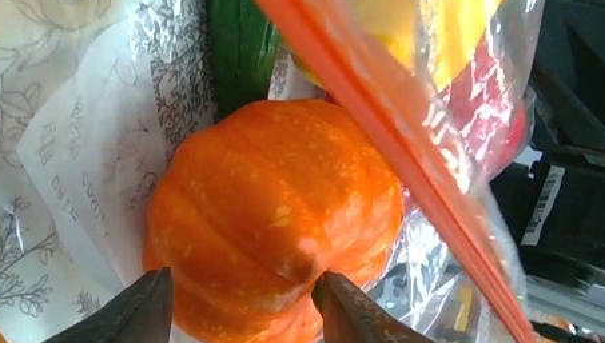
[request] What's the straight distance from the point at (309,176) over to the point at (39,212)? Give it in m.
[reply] Roughly 0.069 meters in a straight line.
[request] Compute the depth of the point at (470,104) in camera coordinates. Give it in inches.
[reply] Estimated at 8.5 inches.
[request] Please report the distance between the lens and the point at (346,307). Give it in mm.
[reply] The point at (346,307) sits about 114 millimeters away.
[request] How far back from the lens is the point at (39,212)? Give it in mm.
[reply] Maybe 137 millimeters.
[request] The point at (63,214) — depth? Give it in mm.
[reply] About 144 millimeters from the camera.
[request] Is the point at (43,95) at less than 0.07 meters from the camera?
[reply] no
